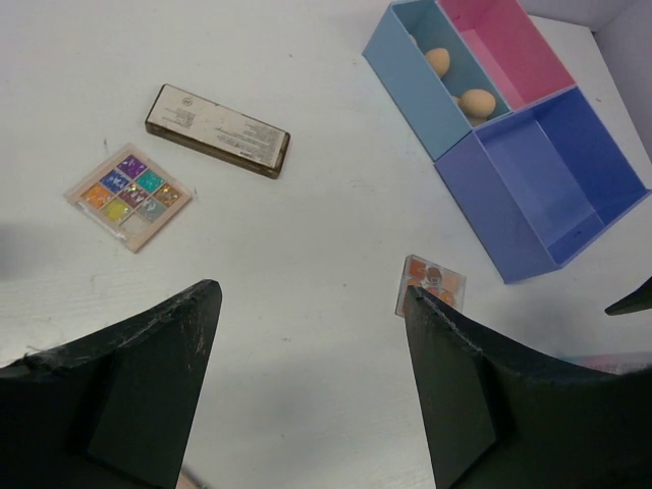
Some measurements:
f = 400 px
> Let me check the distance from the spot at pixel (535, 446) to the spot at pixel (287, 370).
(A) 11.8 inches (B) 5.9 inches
A
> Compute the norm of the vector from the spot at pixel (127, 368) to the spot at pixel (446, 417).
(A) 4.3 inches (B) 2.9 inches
B
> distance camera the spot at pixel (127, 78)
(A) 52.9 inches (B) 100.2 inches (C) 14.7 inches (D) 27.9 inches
C
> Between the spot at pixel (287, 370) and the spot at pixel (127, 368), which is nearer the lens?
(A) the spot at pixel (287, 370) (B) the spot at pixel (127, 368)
B
